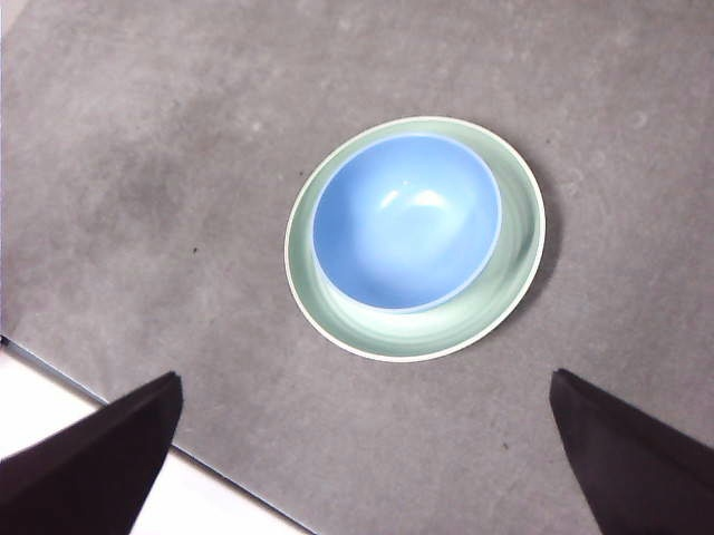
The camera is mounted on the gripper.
### depth from camera for pixel (254, 460)
(Unit: centimeters)
38.2 centimeters

### Is pixel (396, 85) further away from the camera than pixel (466, 319)?
Yes

### Between pixel (466, 319) and pixel (254, 460), how far is it? (Unit: centimeters)
19.2 centimeters

### Give me the range from the camera to pixel (605, 56). (Unit: centimeters)
40.4 centimeters

### which one closer to camera, pixel (565, 156) or pixel (639, 415)?
Pixel (639, 415)

### How much distance separates the camera from pixel (435, 438)? (Unit: centimeters)
34.8 centimeters

### Estimate the real-world distance between pixel (396, 85) and pixel (435, 438). (Unit: centimeters)
30.6 centimeters

